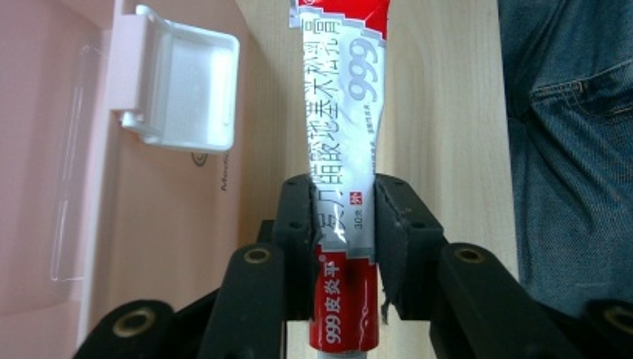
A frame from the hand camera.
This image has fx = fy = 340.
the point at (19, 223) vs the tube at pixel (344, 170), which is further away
the point at (19, 223)
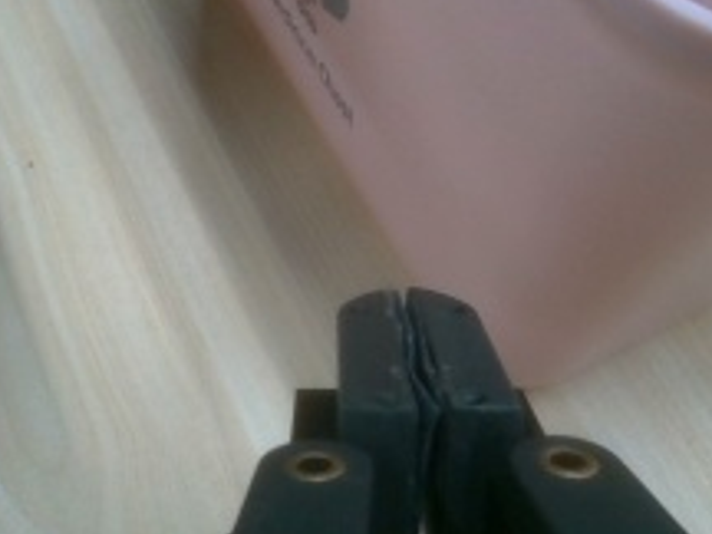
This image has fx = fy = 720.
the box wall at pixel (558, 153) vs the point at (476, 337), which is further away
the box wall at pixel (558, 153)
